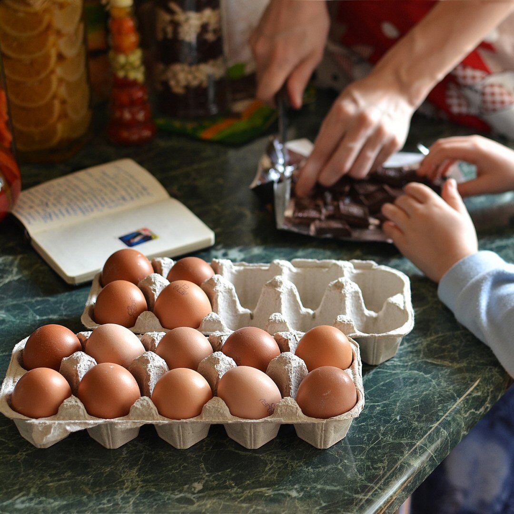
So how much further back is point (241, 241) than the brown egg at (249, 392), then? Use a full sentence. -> Point (241, 241) is farther from the camera than the brown egg at (249, 392) by 0.234m.
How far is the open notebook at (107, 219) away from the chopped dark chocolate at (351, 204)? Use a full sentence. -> The actual distance between the open notebook at (107, 219) and the chopped dark chocolate at (351, 204) is close to 0.220m.
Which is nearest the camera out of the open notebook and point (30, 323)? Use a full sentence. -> The open notebook and point (30, 323) differ in depth, and the closer of them is point (30, 323).
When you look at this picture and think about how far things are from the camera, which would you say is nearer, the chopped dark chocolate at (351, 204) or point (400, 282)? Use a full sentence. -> Measured from the camera, the closer of the chopped dark chocolate at (351, 204) and point (400, 282) is point (400, 282).
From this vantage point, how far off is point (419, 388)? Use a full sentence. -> The depth of point (419, 388) is 0.727m.
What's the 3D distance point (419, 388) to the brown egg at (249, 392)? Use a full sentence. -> The actual distance between point (419, 388) and the brown egg at (249, 392) is close to 0.143m.
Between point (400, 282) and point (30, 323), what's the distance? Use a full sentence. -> The actual distance between point (400, 282) and point (30, 323) is close to 0.288m.
